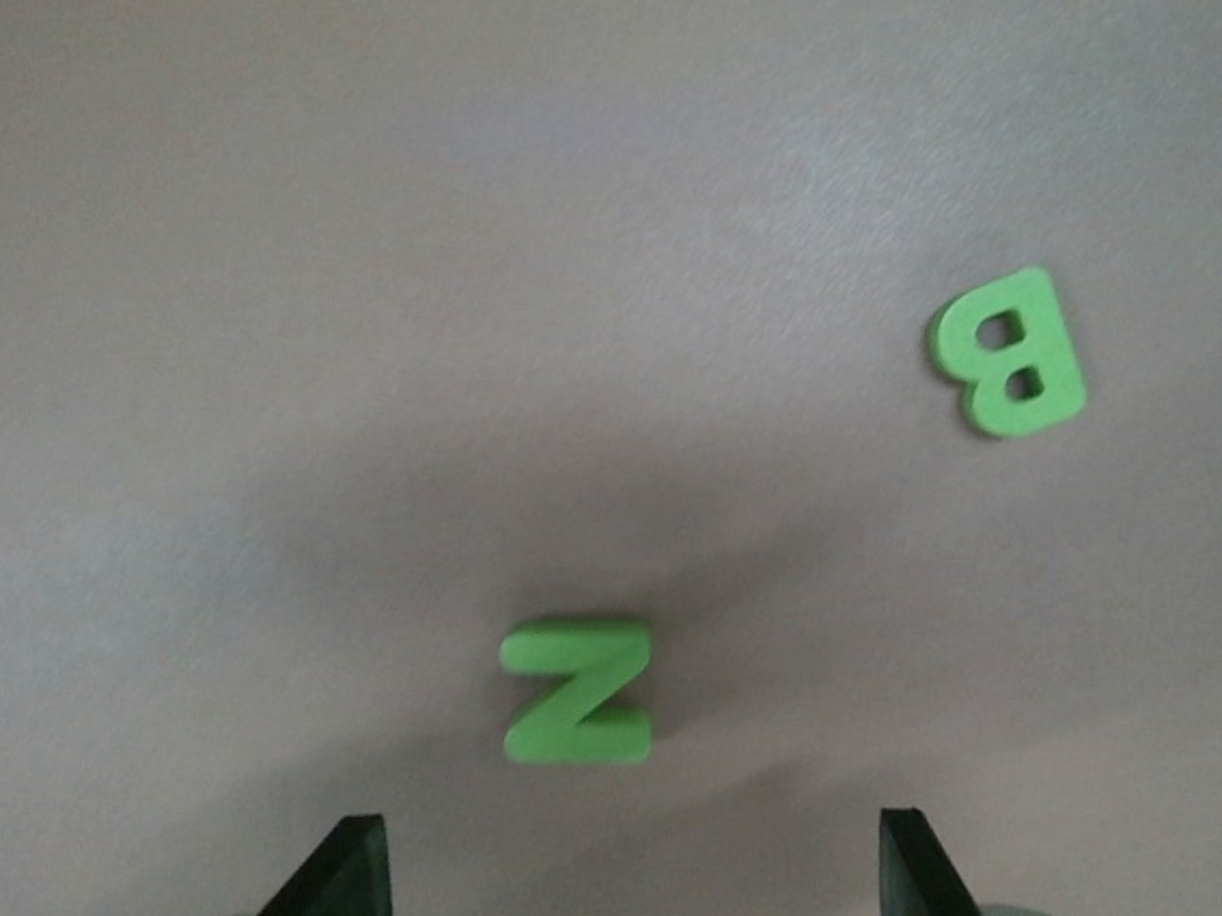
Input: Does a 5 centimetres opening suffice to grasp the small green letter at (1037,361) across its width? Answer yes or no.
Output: yes
